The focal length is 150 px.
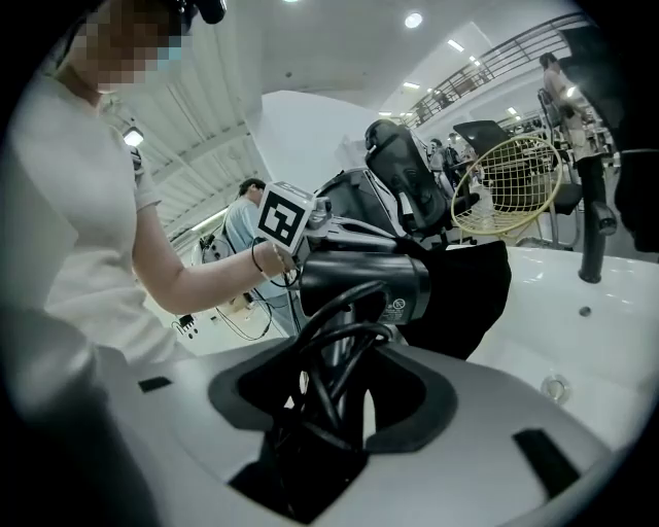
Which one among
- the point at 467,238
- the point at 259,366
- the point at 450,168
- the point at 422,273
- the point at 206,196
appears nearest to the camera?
the point at 259,366

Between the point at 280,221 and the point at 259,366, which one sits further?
the point at 280,221

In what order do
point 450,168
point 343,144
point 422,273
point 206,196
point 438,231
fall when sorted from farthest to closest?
point 206,196, point 343,144, point 438,231, point 450,168, point 422,273

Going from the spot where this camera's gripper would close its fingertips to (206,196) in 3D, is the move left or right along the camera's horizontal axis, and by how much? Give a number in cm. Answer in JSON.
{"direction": "left", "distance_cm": 293.7}

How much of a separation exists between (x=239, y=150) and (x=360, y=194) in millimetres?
2502

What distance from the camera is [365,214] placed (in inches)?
52.43

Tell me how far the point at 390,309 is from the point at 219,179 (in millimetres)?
3909

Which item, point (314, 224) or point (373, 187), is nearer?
point (314, 224)

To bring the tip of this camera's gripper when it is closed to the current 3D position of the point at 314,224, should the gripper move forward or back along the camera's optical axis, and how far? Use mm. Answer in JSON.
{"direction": "forward", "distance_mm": 85}

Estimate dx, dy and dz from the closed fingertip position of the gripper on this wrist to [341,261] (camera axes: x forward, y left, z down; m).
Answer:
(0.033, -0.014, -0.055)

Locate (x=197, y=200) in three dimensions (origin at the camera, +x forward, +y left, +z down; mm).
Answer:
(2738, 3121, -1472)

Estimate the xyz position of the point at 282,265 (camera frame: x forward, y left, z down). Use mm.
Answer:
(228, 77, 1)

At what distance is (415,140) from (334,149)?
2128mm

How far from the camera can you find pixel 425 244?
153.3 centimetres

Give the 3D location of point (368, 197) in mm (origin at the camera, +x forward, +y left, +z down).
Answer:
(1327, -313, -610)

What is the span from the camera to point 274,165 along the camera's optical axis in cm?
152.2

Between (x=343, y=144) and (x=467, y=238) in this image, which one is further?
(x=343, y=144)

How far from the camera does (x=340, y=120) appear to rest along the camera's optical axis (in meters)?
2.357

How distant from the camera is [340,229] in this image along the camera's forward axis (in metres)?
0.214

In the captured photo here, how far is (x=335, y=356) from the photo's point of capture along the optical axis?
0.096m

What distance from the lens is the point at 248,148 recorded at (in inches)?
87.36

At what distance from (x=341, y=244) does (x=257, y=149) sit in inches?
77.89

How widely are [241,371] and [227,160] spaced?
343.1cm

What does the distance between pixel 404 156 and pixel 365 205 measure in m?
0.564

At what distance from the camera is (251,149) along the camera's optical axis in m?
2.300

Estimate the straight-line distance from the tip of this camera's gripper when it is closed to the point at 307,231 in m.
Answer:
0.126

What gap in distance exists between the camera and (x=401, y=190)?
969 mm
